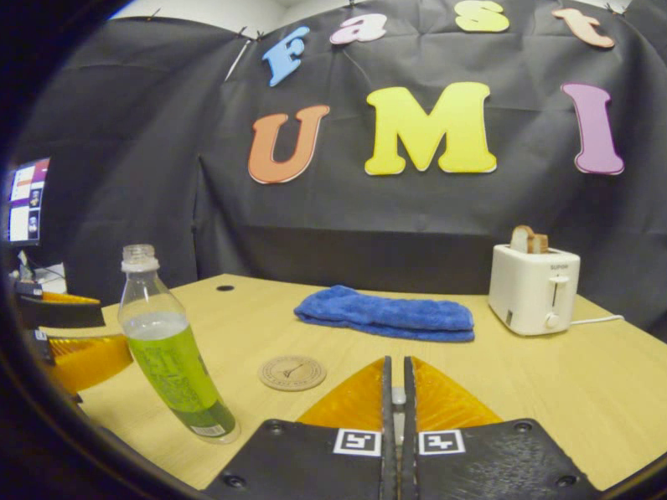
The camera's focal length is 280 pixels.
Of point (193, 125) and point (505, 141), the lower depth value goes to point (505, 141).
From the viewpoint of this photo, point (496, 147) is 519 mm away.
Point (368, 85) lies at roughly 679 mm from the camera.
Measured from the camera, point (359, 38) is 689 mm away.
